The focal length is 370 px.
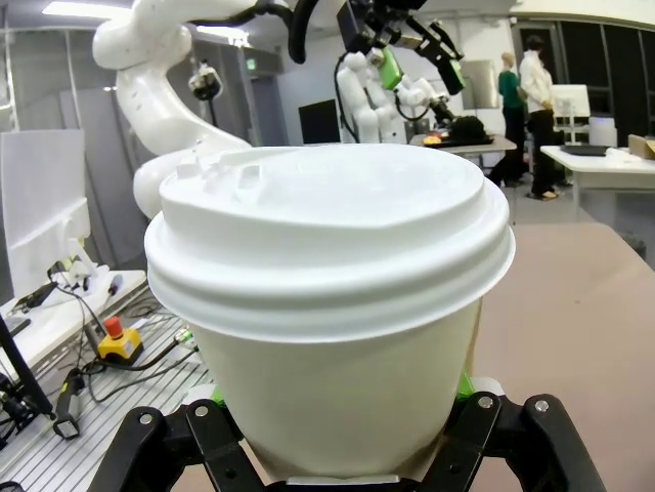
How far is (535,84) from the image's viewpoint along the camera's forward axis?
311.9 centimetres

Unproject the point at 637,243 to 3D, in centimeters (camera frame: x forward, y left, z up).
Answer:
(142.7, -157.3, 5.2)

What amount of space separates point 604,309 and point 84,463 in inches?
32.14

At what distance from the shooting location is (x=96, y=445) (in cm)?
49.5

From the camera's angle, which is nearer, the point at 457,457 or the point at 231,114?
the point at 457,457

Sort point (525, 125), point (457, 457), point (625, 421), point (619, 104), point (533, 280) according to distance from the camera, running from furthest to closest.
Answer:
point (619, 104) > point (525, 125) > point (533, 280) > point (625, 421) > point (457, 457)

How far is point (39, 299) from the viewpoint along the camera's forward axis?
0.88 metres

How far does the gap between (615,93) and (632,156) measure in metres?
5.27

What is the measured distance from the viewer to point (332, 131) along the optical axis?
2.90 m

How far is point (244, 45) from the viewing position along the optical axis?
5.03 meters

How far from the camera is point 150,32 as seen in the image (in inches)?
21.54

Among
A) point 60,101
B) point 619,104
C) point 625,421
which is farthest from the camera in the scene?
point 619,104

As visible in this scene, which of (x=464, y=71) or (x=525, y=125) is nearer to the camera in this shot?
(x=525, y=125)

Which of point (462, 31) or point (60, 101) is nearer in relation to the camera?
point (60, 101)

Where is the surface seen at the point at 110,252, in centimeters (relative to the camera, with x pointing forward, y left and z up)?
(312.9, 207.0, 0.9)

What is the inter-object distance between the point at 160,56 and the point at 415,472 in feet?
2.50

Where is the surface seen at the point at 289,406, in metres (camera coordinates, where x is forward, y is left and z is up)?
(0.076, 0.008, -0.033)

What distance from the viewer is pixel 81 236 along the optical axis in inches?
39.24

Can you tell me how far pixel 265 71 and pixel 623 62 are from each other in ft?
20.17

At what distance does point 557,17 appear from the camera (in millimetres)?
4297

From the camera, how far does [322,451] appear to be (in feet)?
0.28

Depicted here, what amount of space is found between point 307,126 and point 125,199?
190.1 cm

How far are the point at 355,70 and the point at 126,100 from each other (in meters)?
1.54
